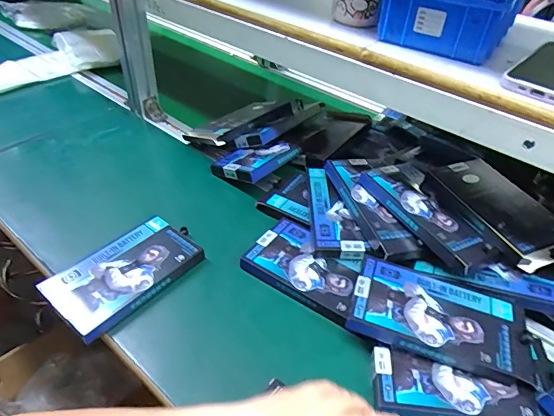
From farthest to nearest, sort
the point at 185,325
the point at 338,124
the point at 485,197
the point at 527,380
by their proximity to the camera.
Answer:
the point at 338,124, the point at 485,197, the point at 185,325, the point at 527,380

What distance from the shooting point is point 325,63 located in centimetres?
106.3

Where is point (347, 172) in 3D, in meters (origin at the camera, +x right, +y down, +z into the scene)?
(0.098, -0.049, 0.590)

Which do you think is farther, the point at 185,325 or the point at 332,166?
the point at 332,166

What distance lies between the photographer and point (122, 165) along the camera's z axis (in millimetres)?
789

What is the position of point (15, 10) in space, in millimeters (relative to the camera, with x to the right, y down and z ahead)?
(-787, -594, 1280)

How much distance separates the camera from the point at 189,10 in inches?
27.79

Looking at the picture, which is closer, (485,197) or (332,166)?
(485,197)

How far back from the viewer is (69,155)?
766mm

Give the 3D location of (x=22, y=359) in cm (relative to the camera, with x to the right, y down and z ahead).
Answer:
(-51.4, 30.5, 85.8)

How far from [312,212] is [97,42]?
0.861 metres

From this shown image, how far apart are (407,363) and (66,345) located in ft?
2.485

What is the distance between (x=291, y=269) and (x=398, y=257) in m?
0.126

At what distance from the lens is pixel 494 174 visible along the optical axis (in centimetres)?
57.0

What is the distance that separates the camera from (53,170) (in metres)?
0.787

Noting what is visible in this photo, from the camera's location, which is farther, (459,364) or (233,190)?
(233,190)

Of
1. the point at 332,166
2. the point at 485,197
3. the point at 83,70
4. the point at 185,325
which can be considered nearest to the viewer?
the point at 185,325

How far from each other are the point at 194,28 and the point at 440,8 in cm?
50.8

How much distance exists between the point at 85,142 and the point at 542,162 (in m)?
0.709

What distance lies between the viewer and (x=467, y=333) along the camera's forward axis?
1.410 ft

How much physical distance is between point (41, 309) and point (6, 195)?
509 millimetres

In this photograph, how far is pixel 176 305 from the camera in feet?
1.623

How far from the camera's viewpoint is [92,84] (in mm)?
944
